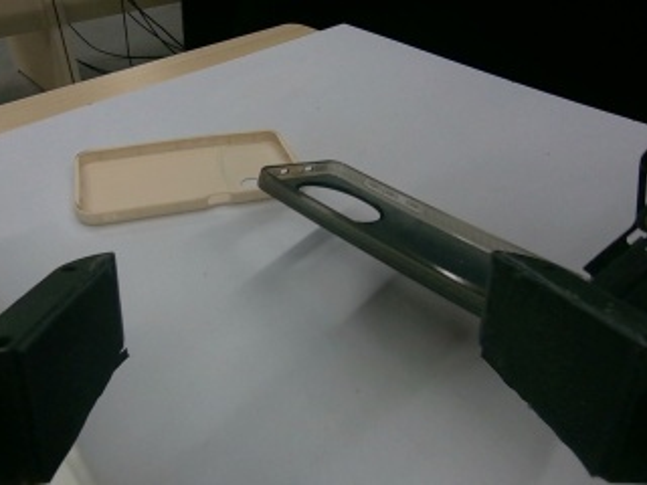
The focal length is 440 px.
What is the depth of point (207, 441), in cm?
19.7
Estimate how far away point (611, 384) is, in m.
0.066
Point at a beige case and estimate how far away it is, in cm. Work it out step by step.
Pixel: (187, 174)
Edge pixels: (75, 190), (293, 161)
Size in the image = √((293 - 75)² + (190 - 161)²) = 220 px
True size ≈ 16.9 cm
Distance = focal length · true size / size in the image = 440 · 16.9 / 220 = 33.8 cm
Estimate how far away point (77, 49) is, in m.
2.079
